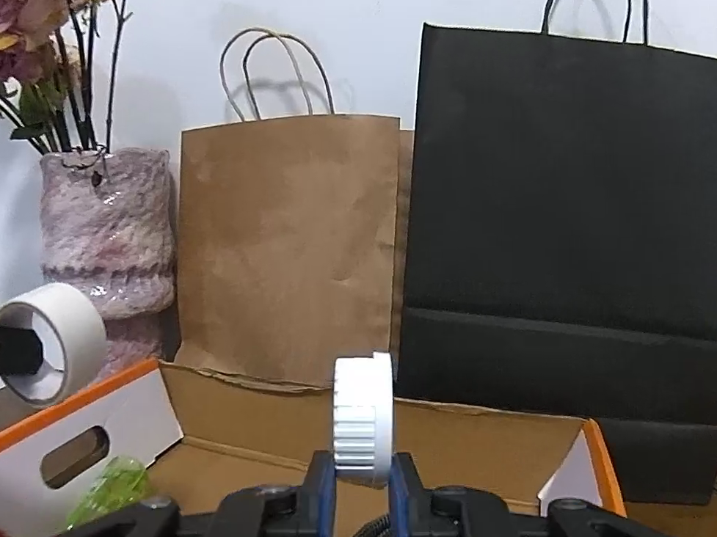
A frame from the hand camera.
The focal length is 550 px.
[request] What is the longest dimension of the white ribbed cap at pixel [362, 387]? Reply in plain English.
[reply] Approximately 3.1 cm.
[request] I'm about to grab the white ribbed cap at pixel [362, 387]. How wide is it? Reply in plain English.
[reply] I'd say 1.4 cm.
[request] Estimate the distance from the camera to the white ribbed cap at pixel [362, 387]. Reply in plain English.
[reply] 13.4 cm, roughly.
